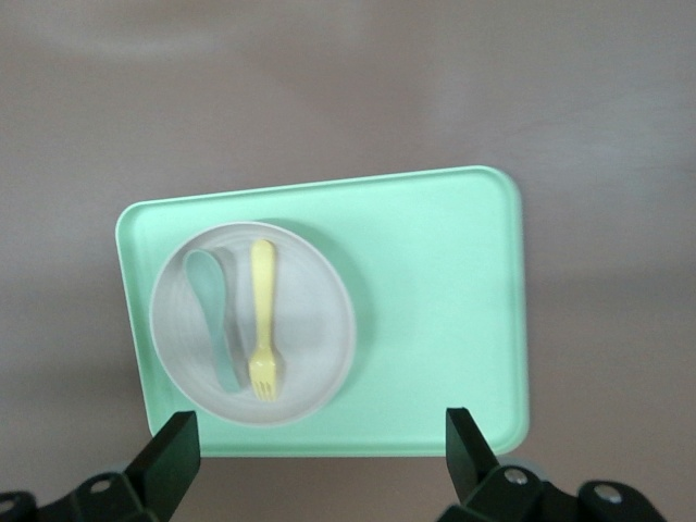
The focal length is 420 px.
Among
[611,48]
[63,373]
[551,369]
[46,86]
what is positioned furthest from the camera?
[63,373]

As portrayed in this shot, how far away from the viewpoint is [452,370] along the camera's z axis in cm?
39.1

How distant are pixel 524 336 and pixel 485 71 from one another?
23.3 cm

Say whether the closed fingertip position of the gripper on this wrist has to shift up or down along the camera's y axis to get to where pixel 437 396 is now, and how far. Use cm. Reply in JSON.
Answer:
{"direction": "down", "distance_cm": 6.7}

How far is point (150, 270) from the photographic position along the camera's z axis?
1.383ft

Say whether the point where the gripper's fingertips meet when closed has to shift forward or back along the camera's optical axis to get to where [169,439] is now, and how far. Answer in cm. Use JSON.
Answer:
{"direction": "back", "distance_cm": 3.7}

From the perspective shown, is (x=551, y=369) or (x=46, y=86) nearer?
(x=551, y=369)

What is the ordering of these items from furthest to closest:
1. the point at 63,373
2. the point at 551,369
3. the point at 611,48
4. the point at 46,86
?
the point at 63,373 > the point at 46,86 > the point at 551,369 > the point at 611,48

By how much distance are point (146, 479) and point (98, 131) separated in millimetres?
401

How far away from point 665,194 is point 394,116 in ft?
0.770

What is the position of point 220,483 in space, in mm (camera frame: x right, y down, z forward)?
(-140, 237, 449)

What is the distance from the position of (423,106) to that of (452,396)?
0.265m

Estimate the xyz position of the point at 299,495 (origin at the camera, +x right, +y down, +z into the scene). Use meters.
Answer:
(-0.053, 0.243, 0.437)

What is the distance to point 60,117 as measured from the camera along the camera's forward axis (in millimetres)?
414

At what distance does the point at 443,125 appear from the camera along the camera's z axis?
0.363 metres

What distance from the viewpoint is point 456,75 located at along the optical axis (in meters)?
0.355

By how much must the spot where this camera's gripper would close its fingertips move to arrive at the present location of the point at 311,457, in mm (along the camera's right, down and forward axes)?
(-29, 139, 265)

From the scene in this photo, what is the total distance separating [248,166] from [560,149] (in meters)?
0.276

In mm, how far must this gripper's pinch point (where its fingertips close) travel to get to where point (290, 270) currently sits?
244

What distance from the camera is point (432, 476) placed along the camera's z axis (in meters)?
0.412

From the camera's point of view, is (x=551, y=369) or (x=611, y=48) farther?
(x=551, y=369)

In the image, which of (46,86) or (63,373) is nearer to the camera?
(46,86)

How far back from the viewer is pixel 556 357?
0.378m

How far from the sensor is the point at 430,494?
0.415m

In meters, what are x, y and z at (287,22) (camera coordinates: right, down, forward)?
(-0.056, -0.212, 0.369)

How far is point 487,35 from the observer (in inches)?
13.67

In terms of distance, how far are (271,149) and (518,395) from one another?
32.1 cm
